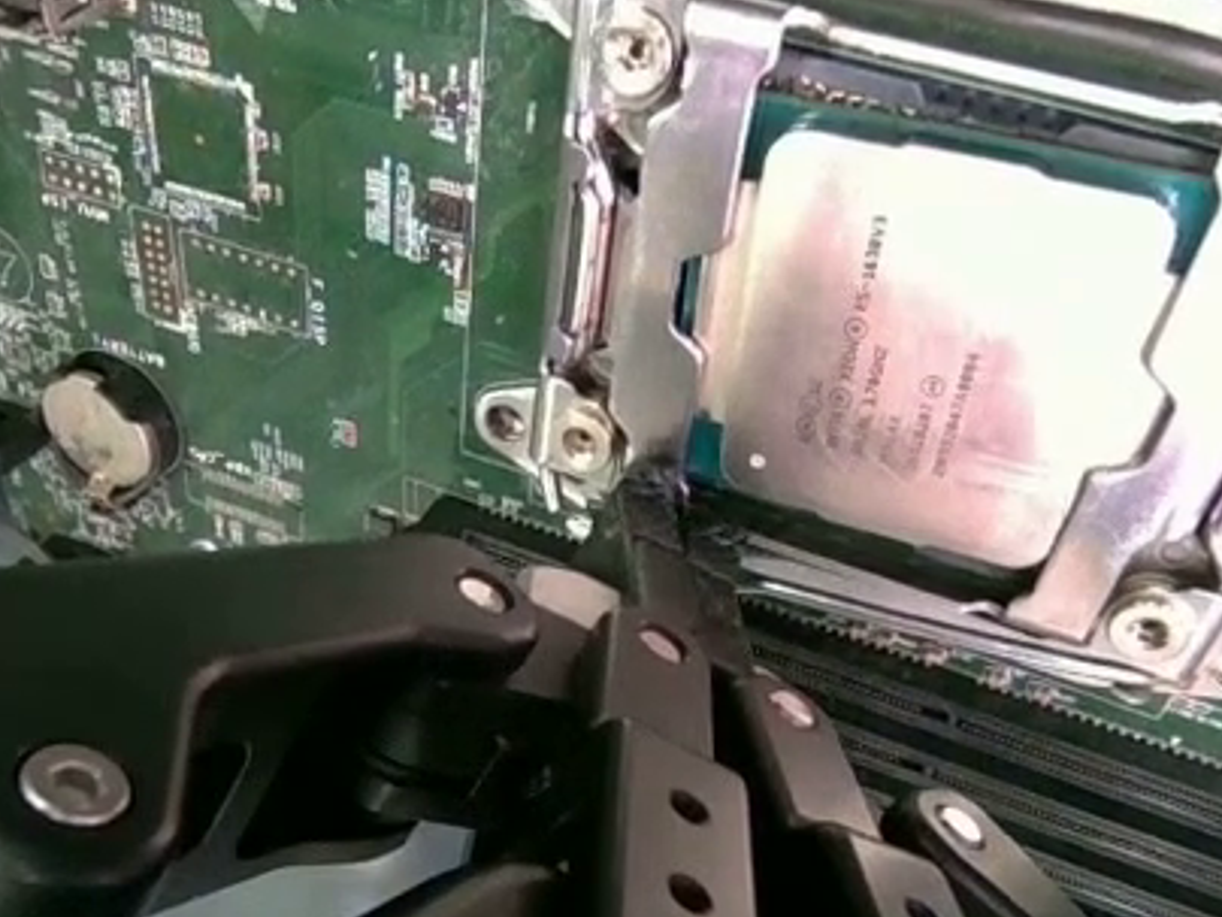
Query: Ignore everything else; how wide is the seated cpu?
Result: 0.046 meters
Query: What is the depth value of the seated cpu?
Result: 0.120 meters
